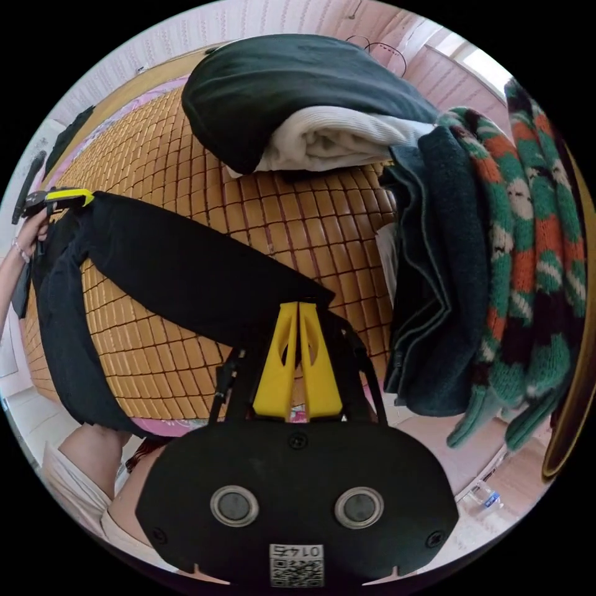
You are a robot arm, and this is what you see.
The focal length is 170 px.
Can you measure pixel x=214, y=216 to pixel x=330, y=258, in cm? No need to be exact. 18 centimeters
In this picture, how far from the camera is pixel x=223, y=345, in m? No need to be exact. 0.22 meters
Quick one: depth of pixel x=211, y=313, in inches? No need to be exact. 8 inches
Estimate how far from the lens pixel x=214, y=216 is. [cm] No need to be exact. 21 centimeters
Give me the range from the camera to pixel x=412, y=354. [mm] 129 millimeters
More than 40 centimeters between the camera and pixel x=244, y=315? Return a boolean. false
